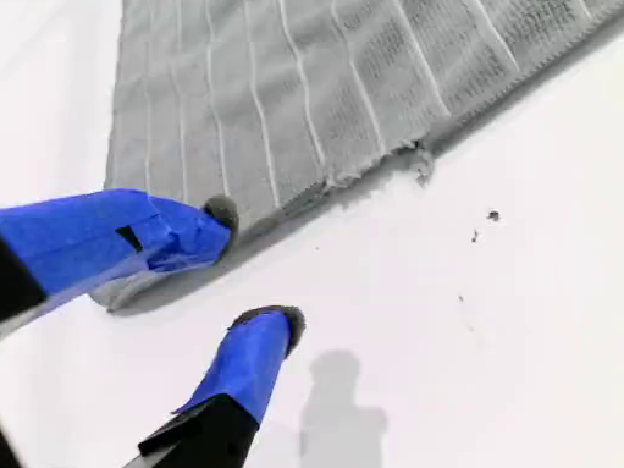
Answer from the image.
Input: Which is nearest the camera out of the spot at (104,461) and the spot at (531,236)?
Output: the spot at (531,236)
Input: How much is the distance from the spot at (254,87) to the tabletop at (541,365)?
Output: about 16.2 cm
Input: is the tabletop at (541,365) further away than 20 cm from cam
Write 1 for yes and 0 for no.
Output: 0
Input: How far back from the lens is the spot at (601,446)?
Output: about 12.7 cm
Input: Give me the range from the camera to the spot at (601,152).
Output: about 14.8 cm
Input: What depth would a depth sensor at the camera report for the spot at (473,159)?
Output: about 16.9 cm
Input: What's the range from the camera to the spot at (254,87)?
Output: about 24.0 cm
